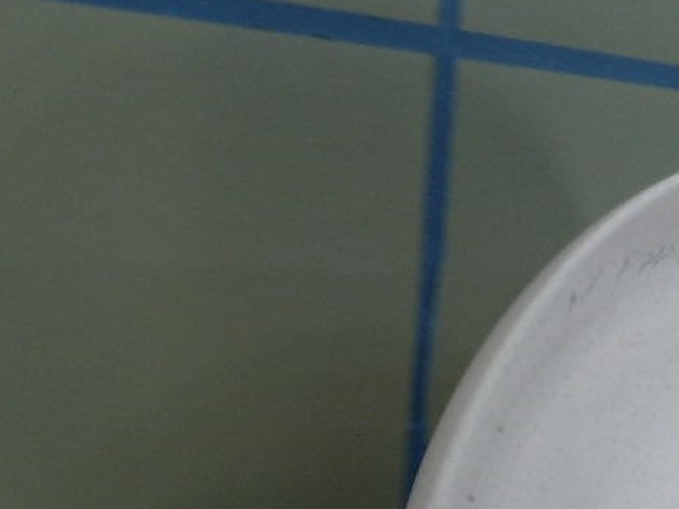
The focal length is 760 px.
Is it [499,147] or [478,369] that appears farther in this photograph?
[499,147]

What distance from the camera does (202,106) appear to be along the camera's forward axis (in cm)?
23.7

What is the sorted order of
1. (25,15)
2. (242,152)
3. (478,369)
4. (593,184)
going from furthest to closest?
1. (593,184)
2. (242,152)
3. (25,15)
4. (478,369)

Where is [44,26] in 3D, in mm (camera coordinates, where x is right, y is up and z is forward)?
(-84, 65, 218)

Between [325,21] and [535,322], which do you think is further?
[325,21]

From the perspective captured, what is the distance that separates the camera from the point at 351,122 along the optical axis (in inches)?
10.15

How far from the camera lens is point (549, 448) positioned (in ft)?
0.62

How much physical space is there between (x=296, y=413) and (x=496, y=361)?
10.8 cm

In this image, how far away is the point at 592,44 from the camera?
0.982 feet

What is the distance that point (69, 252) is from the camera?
0.723 ft

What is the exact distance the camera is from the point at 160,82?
0.23 metres

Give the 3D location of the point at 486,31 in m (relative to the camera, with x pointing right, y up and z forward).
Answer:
(0.053, 0.080, 0.279)

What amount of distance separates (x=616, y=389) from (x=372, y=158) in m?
0.11

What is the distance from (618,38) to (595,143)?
4.3cm

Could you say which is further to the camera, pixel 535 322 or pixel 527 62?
pixel 527 62

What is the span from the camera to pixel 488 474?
6.96 inches

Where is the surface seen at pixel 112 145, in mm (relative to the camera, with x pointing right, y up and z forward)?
(-67, 32, 226)

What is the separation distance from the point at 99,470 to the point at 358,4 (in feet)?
0.56

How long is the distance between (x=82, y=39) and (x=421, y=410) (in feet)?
0.54

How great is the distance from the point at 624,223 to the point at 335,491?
13.6 centimetres

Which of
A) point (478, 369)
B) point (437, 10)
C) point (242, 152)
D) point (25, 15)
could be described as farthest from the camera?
point (437, 10)

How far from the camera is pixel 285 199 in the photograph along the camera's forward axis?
0.814ft

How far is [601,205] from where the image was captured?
0.994ft
